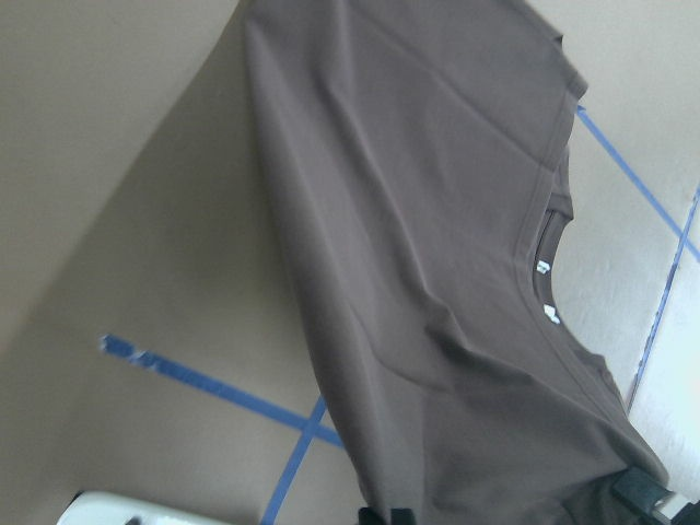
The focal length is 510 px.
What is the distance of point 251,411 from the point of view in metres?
0.361

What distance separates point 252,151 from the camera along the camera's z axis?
13.95 inches

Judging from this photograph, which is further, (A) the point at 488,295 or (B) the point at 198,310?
(A) the point at 488,295

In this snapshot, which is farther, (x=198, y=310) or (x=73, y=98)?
(x=198, y=310)

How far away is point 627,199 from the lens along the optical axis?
574 millimetres

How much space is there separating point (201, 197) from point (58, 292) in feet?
0.339

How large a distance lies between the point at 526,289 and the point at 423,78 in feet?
0.702

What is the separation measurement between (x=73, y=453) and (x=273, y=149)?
0.748 feet

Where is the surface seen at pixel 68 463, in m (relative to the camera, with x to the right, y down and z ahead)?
(-0.170, 0.119, 0.305)

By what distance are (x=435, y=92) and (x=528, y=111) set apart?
110mm

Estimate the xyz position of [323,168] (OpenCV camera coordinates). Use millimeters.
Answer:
(-20, -70, 367)

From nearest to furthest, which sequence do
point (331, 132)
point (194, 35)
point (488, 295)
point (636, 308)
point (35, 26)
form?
point (35, 26) < point (194, 35) < point (331, 132) < point (488, 295) < point (636, 308)

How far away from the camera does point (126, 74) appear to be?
0.314m

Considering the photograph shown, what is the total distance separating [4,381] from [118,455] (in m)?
0.080

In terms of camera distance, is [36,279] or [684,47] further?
[684,47]

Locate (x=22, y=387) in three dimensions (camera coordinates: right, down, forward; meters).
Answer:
(-0.189, 0.071, 0.292)

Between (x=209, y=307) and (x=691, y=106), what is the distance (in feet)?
2.104

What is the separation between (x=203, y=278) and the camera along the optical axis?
34.1 cm

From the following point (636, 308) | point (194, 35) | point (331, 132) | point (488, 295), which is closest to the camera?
point (194, 35)

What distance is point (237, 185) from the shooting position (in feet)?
1.149

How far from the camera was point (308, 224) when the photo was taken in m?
0.339

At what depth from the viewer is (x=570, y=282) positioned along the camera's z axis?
0.528m

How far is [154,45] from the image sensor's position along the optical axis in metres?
0.322
